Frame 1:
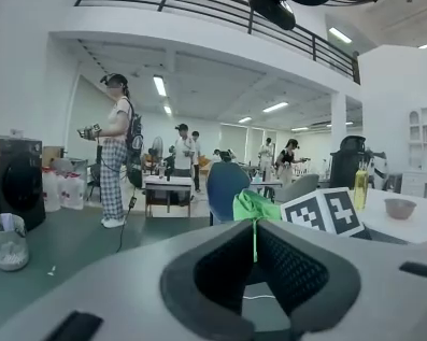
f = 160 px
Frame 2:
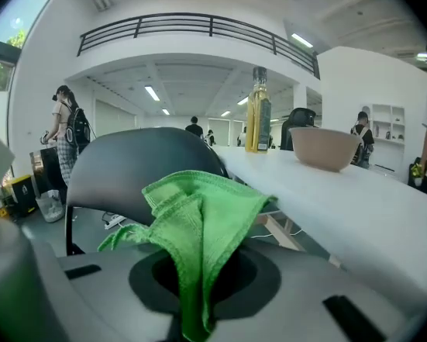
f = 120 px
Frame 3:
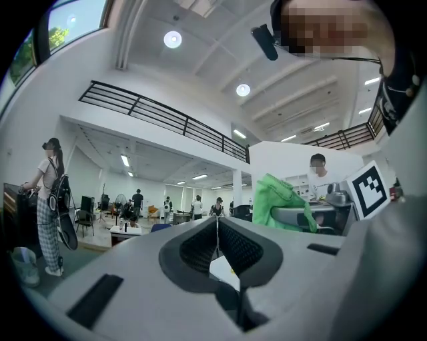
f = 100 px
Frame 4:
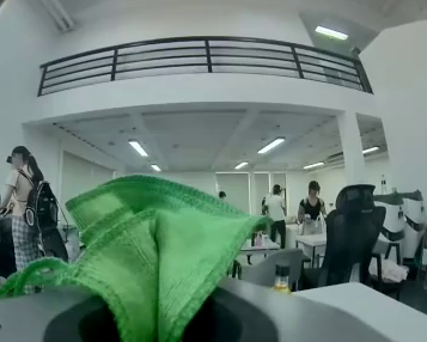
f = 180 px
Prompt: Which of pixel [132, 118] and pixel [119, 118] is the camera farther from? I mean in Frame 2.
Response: Pixel [132, 118]

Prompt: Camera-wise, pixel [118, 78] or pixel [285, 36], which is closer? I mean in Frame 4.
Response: Pixel [118, 78]

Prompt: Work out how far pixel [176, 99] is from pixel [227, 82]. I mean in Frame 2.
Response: About 2.46 metres

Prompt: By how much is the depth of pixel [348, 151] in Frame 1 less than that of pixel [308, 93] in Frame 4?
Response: 1.41 metres

